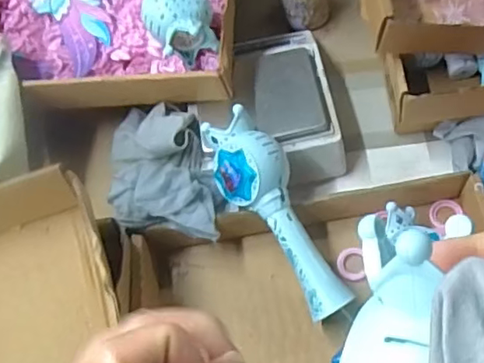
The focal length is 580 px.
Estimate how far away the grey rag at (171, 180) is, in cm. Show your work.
Endpoints: (164, 104), (165, 227)
Actual size ≈ 13.8 cm
Apparent size = sqrt((165 - 164)^2 + (227 - 104)^2) = 123 px
Depth = focal length * actual size / apparent size = 580 * 13.8 / 123 = 65.1 cm
